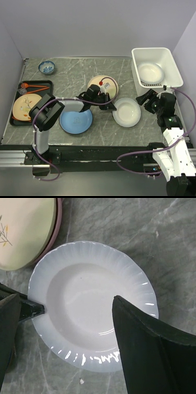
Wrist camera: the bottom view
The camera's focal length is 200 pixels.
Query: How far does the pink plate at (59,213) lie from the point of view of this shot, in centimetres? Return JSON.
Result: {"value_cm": 34.6}
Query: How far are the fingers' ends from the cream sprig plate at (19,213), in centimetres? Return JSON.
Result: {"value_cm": 29.4}
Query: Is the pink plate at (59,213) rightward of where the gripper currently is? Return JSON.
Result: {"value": false}
